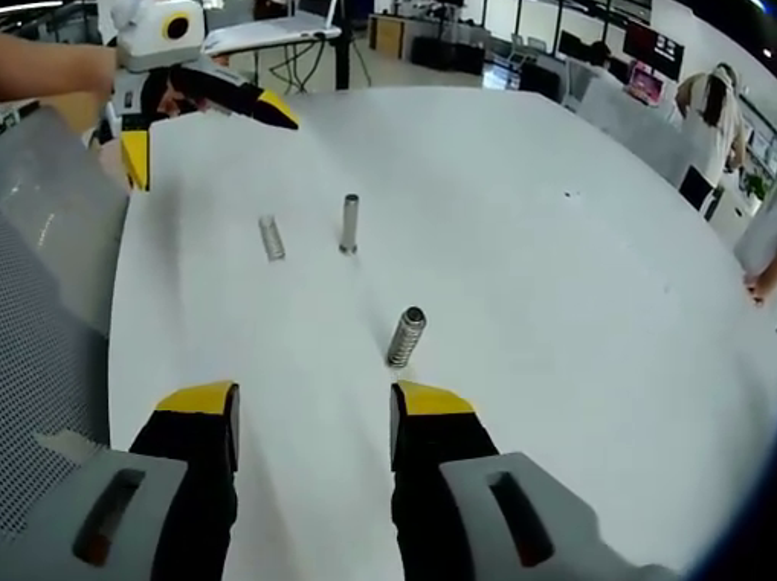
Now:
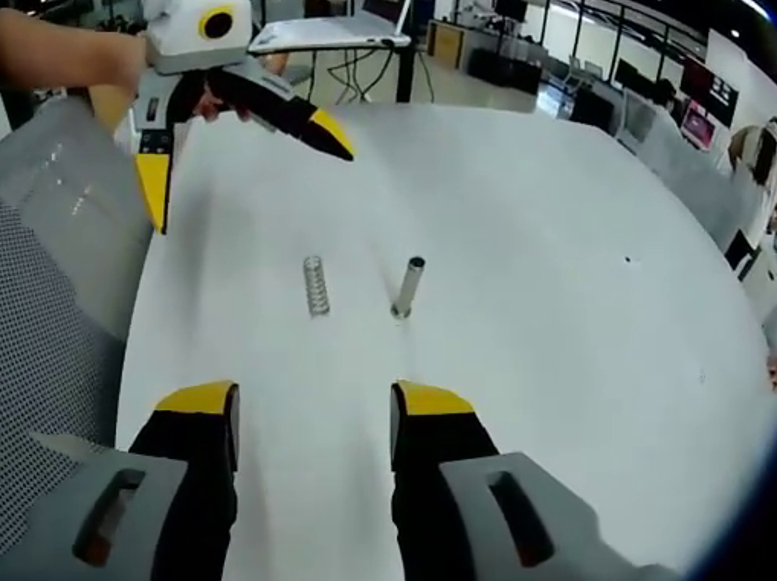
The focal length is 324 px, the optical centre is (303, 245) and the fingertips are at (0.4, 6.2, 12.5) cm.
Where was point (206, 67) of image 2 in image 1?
[169, 65]
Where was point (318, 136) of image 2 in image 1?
[266, 112]
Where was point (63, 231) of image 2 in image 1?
[44, 232]
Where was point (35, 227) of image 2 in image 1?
[20, 228]
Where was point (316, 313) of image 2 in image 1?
[274, 258]
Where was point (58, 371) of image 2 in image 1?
[49, 360]
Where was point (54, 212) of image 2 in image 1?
[35, 214]
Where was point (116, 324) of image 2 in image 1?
[98, 317]
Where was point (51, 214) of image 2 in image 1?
[33, 216]
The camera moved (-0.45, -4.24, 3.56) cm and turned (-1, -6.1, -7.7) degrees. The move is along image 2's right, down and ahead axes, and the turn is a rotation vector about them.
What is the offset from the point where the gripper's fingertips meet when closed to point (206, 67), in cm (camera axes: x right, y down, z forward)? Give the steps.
Match in image 1: (169, 65)
Lens distortion: too large to triangulate
Estimated depth ≈ 20.6 cm
Right of the camera ≈ -7.2 cm
Down from the camera ≈ -13.2 cm
Offset = (right, down, depth) − fingertips = (-7.2, -13.2, 20.6) − (0.4, 6.2, 12.5) = (-7.6, -19.4, 8.1) cm
Between the fingers? no
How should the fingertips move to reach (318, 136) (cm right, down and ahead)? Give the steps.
Match in image 1: (266, 112)
Lens distortion: too large to triangulate
Estimated depth ≈ 23.6 cm
Right of the camera ≈ 1.1 cm
Down from the camera ≈ -8.3 cm
Offset = (right, down, depth) − fingertips = (1.1, -8.3, 23.6) − (0.4, 6.2, 12.5) = (0.7, -14.5, 11.1) cm
Between the fingers? no
